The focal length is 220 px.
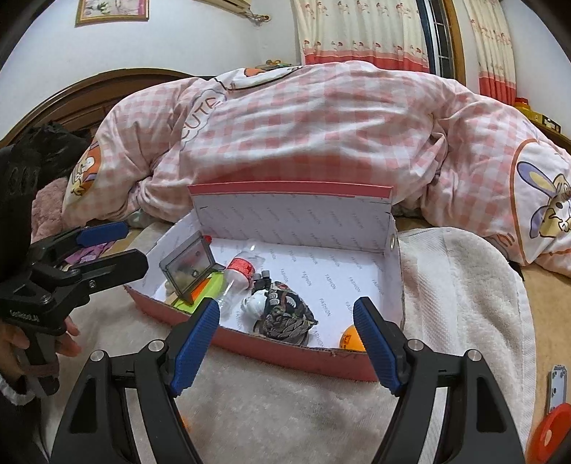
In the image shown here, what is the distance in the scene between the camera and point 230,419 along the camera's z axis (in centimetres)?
12.4

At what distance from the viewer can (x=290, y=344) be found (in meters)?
0.14

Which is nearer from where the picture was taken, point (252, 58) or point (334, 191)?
point (334, 191)

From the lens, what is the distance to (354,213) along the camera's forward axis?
24.7 cm

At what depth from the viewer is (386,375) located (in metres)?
0.06

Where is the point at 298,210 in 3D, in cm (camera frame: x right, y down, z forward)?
(1.5, -2.6, 27.2)

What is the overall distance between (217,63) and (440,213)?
2.05 m

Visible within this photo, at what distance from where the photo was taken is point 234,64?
1679mm

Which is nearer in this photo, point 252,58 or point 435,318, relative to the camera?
point 435,318

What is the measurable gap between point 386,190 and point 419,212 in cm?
18.1

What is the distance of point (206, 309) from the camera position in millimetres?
98

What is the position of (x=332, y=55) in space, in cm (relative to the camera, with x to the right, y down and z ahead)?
(49.1, -186.9, 177.3)

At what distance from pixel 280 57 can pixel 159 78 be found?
1.62 meters

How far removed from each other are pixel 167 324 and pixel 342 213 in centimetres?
23.7

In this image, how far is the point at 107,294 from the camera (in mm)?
253

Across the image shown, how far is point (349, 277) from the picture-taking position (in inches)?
9.40

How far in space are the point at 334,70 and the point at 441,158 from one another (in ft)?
0.72

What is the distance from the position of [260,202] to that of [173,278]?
0.14 metres

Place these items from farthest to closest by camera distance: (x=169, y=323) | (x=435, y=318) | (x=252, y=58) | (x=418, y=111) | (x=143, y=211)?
(x=252, y=58) > (x=143, y=211) > (x=418, y=111) > (x=169, y=323) > (x=435, y=318)

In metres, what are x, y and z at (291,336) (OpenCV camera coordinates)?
(0.004, 0.078, 0.156)

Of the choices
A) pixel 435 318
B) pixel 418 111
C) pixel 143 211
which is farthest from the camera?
pixel 143 211

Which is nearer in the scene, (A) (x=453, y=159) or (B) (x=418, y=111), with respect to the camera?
(B) (x=418, y=111)

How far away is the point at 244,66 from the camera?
1.84 meters
